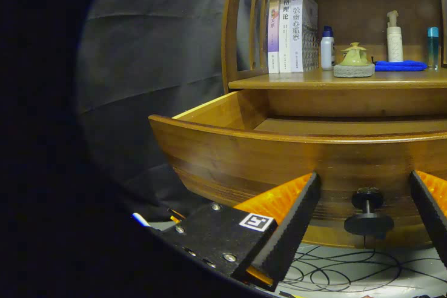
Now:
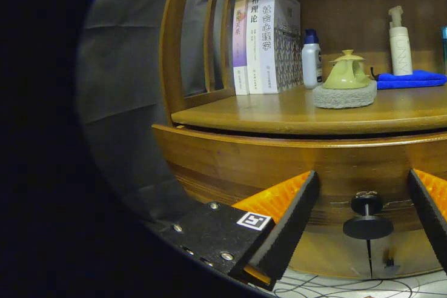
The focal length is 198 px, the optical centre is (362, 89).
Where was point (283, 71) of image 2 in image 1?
[306, 56]
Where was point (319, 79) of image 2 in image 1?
[333, 63]
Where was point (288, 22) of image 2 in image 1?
[310, 20]
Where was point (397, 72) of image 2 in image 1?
[391, 60]
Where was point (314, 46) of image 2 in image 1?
[330, 39]
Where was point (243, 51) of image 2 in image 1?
[277, 40]
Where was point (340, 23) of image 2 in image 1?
[349, 21]
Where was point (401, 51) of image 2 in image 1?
[394, 45]
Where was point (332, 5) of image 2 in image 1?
[343, 7]
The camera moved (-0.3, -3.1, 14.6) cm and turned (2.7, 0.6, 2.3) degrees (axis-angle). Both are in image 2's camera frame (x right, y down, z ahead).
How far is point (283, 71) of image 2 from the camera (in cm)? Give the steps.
Same point in image 1: (306, 56)
Lens distortion: too large to triangulate
Depth ≈ 38.2 cm
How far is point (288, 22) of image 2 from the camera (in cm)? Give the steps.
Same point in image 1: (310, 20)
Lens distortion: too large to triangulate
Depth ≈ 40.0 cm
